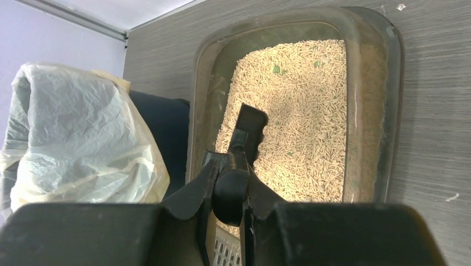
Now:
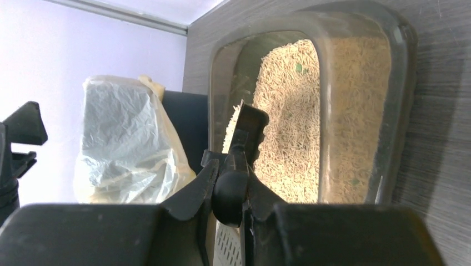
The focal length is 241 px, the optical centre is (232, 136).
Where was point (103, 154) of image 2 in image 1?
[65, 151]
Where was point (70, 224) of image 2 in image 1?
on the gripper
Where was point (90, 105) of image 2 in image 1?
[42, 92]
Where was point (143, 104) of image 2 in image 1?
[110, 96]
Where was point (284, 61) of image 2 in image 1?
[261, 63]
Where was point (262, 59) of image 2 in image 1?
[238, 61]
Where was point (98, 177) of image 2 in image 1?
[54, 180]
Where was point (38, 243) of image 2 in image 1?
on the gripper
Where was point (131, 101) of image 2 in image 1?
[95, 92]
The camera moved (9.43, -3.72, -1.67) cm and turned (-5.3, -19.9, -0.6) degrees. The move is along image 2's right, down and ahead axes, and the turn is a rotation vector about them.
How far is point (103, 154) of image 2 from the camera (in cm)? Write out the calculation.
Match in image 1: (65, 151)
Lens distortion: small
With the camera's turn undone = (65, 151) rotated by (5.3, 19.9, 0.6) degrees = (168, 127)
Disparity in x = 168 - 103 = 65 px
Pixels from centre = 168 - 232 = -64 px
Depth = (focal length × move right - pixels from centre × move ahead) / disparity = (241 × 9.43 - (-64) × (-1.67)) / 65 = (2272.63 - 106.88) / 65 = 2165.75 / 65 = 33.3 cm
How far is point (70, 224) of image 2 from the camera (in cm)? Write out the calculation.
Match in image 1: it moves with the camera, so can't triangulate
Depth ≈ 3.3 cm
